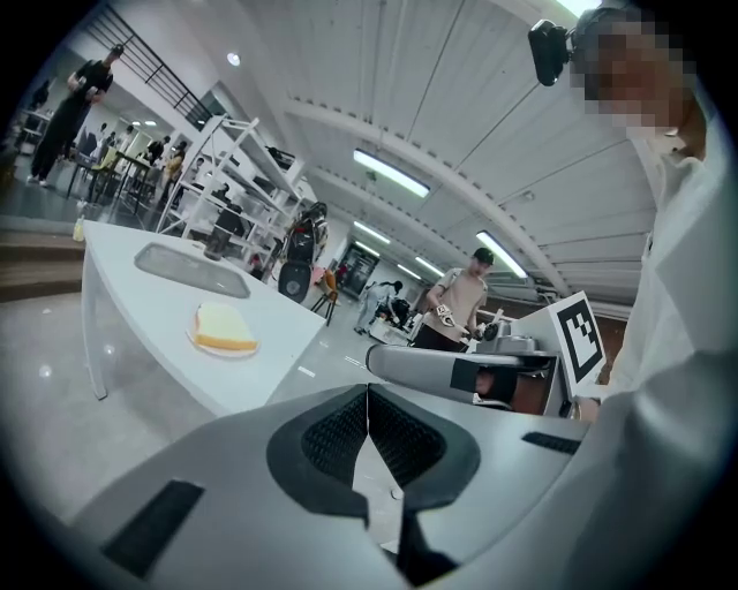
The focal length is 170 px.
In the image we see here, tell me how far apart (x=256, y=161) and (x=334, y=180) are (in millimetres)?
1943

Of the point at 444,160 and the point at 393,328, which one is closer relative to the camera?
the point at 444,160

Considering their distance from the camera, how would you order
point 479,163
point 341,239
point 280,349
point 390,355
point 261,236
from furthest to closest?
point 341,239 > point 261,236 > point 479,163 > point 280,349 > point 390,355

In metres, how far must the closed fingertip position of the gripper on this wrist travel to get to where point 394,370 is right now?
0.013

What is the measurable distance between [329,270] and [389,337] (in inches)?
78.97

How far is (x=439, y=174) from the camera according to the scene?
6.177ft

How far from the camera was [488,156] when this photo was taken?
1.361 meters

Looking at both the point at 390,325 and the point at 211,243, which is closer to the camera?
the point at 211,243

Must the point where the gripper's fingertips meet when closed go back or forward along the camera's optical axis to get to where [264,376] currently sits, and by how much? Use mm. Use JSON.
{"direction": "forward", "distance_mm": 154}

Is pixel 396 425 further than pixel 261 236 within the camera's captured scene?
No

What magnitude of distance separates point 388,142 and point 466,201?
1.428m

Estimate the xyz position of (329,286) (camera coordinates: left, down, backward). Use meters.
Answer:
(0.644, -0.170, -2.923)

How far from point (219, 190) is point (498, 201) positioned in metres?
3.627

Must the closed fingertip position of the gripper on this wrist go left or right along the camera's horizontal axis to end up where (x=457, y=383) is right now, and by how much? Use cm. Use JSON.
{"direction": "right", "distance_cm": 5.0}

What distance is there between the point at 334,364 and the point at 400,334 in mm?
2216

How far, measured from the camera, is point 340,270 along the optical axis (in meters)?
4.534

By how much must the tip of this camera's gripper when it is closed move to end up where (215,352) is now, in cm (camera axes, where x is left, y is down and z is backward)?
(26.2, 4.0, -12.0)

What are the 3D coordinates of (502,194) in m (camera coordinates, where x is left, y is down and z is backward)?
(-1.734, -1.316, -1.719)

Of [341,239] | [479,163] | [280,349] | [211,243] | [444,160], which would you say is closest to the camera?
[280,349]

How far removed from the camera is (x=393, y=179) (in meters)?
2.245

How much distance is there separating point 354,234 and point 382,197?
4.251 feet

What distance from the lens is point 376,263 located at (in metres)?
4.720

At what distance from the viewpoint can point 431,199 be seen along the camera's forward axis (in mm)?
2767

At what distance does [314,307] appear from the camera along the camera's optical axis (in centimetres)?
329.0

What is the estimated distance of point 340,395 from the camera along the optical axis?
0.089 m

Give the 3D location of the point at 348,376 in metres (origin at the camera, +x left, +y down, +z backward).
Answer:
(0.205, 0.902, -1.857)

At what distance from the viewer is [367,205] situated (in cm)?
412.5
